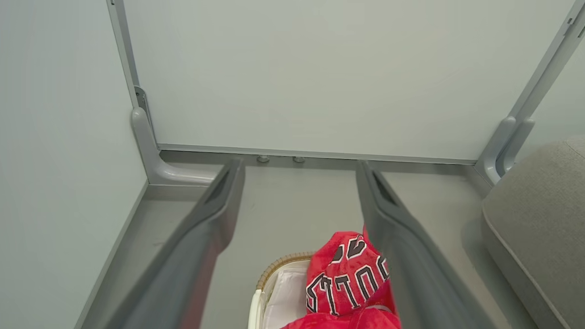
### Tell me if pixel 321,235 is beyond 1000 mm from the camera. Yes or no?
No.

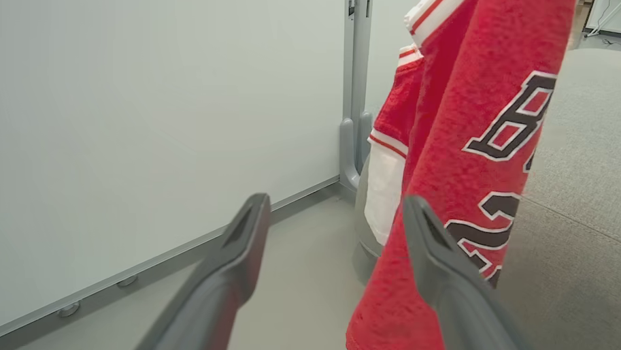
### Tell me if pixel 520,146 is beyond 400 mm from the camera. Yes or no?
No.

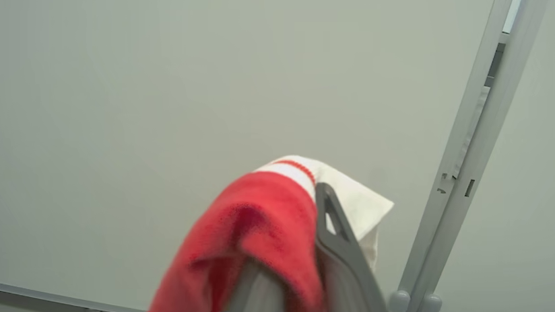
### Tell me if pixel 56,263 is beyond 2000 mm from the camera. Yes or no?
No.

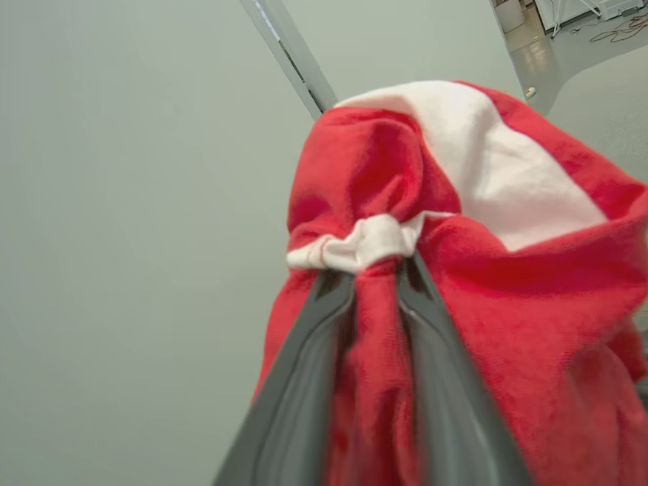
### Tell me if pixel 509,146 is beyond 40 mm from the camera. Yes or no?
Yes.

